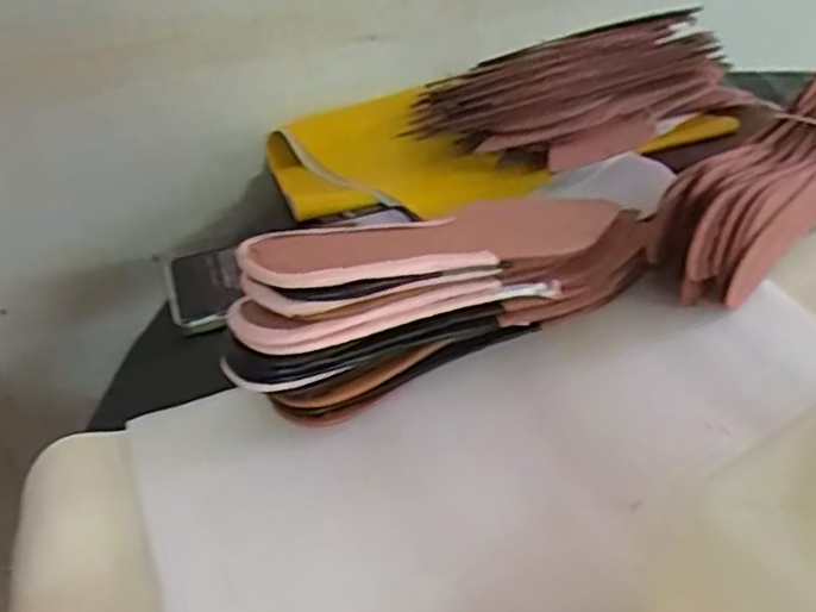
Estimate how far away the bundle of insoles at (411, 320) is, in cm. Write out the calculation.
Endpoints: (229, 328), (646, 266)
True size ~ 22.3 cm
Size in pixels = sqrt((646 - 229)**2 + (328 - 266)**2) = 422 px
Focal length ~ 750 px
Depth = focal length * true size / size in pixels = 750 * 22.3 / 422 = 39.6 cm
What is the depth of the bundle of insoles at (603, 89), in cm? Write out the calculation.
Endpoints: (401, 137), (714, 34)
True size ~ 26.2 cm
Size in pixels = sqrt((714 - 401)**2 + (137 - 34)**2) = 330 px
Depth = focal length * true size / size in pixels = 750 * 26.2 / 330 = 59.5 cm
